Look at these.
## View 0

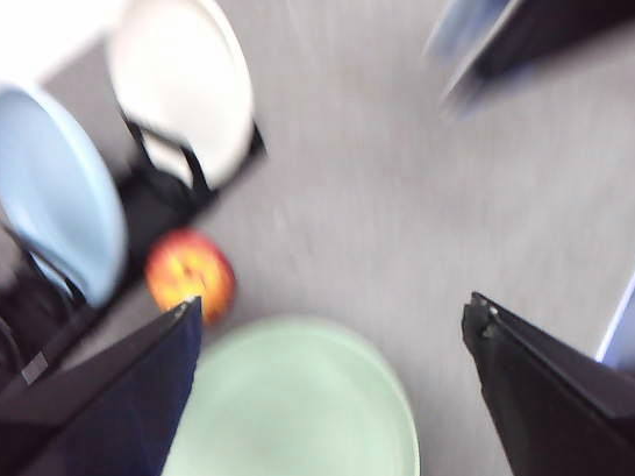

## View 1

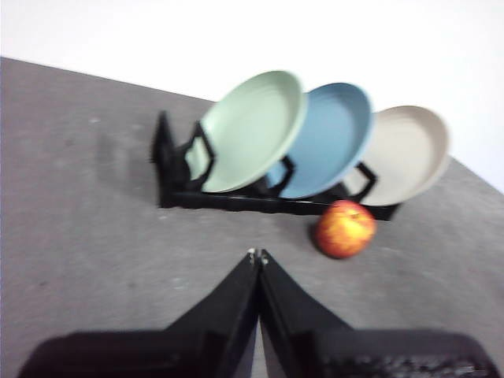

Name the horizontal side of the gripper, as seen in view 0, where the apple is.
left
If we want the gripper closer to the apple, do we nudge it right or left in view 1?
right
